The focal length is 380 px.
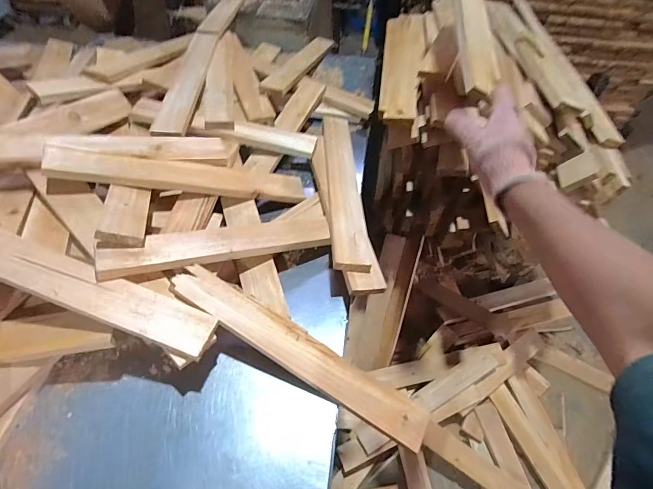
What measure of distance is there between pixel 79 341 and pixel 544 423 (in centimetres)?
140.3

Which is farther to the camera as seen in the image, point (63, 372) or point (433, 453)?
point (433, 453)

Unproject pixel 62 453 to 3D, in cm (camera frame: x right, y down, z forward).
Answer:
(-39.3, 31.1, 56.4)

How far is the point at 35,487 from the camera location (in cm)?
53.8

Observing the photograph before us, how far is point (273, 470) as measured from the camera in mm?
552

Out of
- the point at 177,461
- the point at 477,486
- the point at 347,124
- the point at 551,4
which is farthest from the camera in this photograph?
the point at 551,4

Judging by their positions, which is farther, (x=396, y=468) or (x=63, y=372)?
(x=396, y=468)

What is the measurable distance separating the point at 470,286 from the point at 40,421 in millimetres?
1438

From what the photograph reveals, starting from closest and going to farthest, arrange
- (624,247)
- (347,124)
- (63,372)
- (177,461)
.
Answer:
(624,247), (177,461), (63,372), (347,124)

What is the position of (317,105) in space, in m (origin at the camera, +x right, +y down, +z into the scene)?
(-0.025, -0.393, 1.074)

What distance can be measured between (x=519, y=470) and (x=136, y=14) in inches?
93.48

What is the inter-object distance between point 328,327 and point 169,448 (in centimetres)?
31.2

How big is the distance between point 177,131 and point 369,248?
1.598ft

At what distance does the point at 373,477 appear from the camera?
1172 mm

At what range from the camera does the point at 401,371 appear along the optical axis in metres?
1.308

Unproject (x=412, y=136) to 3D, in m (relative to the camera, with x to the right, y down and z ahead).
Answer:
(0.205, -0.258, 0.900)

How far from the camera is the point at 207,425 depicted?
0.592 metres

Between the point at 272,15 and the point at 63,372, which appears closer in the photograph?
the point at 63,372

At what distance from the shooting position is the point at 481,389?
4.242 feet

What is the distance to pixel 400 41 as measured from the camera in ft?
3.643

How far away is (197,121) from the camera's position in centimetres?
90.3

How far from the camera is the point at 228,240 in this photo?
2.328 ft

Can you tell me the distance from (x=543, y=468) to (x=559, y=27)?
1868mm
